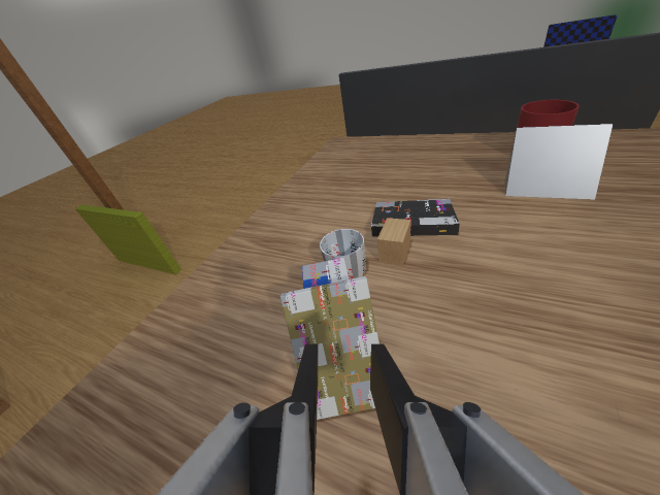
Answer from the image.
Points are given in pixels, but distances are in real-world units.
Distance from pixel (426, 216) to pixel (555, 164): 212 mm
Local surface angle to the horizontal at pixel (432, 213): 11 degrees
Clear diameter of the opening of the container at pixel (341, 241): 56 mm
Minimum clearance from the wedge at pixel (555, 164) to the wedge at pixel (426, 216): 87 mm
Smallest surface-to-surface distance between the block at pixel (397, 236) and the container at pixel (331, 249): 18 mm
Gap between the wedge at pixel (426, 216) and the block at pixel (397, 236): 11 mm
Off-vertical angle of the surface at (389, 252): 0 degrees
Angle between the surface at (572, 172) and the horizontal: 63 degrees
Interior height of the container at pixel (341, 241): 49 mm
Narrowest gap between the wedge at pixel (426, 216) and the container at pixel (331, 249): 53 mm
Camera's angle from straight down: 52 degrees
